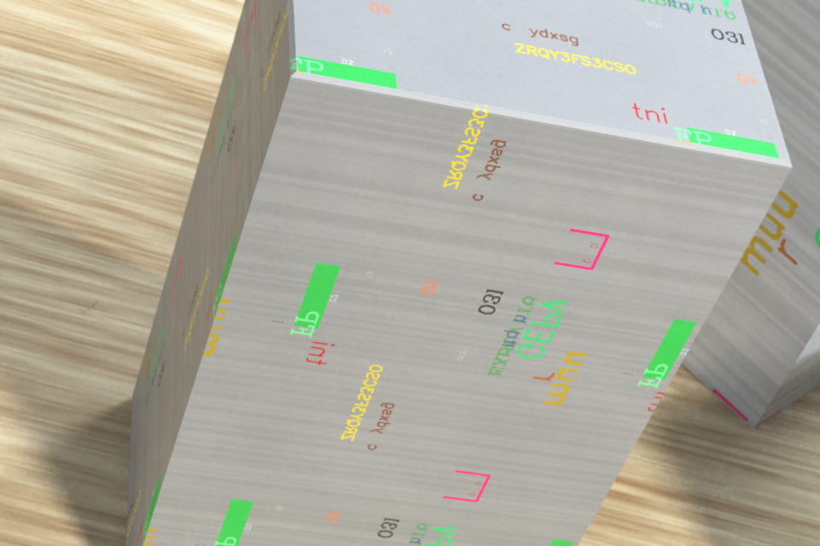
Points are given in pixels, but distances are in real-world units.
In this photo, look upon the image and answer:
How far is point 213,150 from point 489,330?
0.071m

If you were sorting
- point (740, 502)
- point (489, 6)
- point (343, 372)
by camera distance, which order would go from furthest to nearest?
point (740, 502), point (343, 372), point (489, 6)

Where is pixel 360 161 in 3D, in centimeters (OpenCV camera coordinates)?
(-0.8, -1.9, 33.3)

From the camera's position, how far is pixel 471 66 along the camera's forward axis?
1.094 feet

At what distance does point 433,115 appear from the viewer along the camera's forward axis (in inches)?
12.86

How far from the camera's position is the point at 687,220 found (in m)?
0.348

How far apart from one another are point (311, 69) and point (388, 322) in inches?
2.41

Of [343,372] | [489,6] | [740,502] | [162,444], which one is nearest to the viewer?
[489,6]

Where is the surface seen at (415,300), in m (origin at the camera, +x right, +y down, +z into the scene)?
(0.001, 0.005, 0.358)

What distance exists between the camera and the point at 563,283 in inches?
14.08

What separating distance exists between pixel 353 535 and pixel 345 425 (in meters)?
0.036

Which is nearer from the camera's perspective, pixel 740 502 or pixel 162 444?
pixel 162 444

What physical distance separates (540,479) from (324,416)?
0.050 metres

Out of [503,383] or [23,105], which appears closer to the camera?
[503,383]

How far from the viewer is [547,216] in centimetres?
34.5

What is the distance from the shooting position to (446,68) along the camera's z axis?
1.085ft

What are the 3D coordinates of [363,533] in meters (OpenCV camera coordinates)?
(-0.010, 0.055, 0.407)

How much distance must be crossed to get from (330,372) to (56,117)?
186mm

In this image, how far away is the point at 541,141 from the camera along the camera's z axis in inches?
13.08

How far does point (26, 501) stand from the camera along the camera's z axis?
1.424ft

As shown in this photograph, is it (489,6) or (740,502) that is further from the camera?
(740,502)

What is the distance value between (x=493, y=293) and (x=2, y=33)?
0.779 ft

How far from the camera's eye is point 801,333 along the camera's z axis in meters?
0.494
